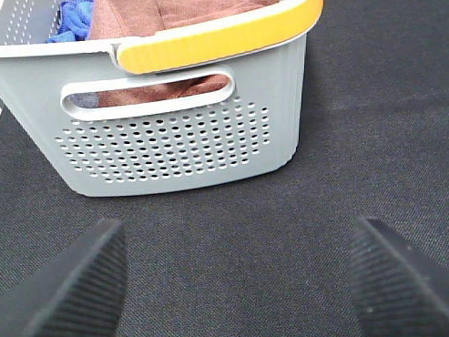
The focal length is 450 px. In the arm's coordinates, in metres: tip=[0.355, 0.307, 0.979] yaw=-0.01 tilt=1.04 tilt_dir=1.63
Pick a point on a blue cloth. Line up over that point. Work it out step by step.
Blue cloth: pixel (74, 18)
Going straight down, the gripper lands: below the image
Gap right in the image ≈ -0.193 m
Gap up in the image ≈ 0.352 m
Image right, in the arm's axes = (cos(yaw), sin(yaw)) = (cos(-0.01), sin(-0.01)) = (1.000, -0.010)
Image up, in the arm's axes = (-sin(yaw), cos(yaw)) = (0.010, 1.000)
Move = gap right × image right + gap up × image up = -0.193 × (1.000, -0.010) + 0.352 × (0.010, 1.000) = (-0.189, 0.354) m
Goal = tip + move = (0.355, 0.307) + (-0.189, 0.354) = (0.166, 0.661) m
Distance to move = √((-0.189)² + 0.354²) = 0.401 m
Already lined up (within 0.02 m)? 0.401 ≥ 0.02, so no
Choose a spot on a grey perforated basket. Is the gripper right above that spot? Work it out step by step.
Grey perforated basket: pixel (174, 145)
Going straight down, the gripper lands: below the image
Gap right in the image ≈ -0.067 m
Gap up in the image ≈ 0.173 m
Image right, in the arm's axes = (cos(yaw), sin(yaw)) = (cos(-0.01), sin(-0.01)) = (1.000, -0.010)
Image up, in the arm's axes = (-sin(yaw), cos(yaw)) = (0.010, 1.000)
Move = gap right × image right + gap up × image up = -0.067 × (1.000, -0.010) + 0.173 × (0.010, 1.000) = (-0.065, 0.174) m
Goal = tip + move = (0.355, 0.307) + (-0.065, 0.174) = (0.290, 0.481) m
Distance to move = √((-0.065)² + 0.174²) = 0.186 m
Lined up (within 0.02 m)? 0.186 ≥ 0.02, so no
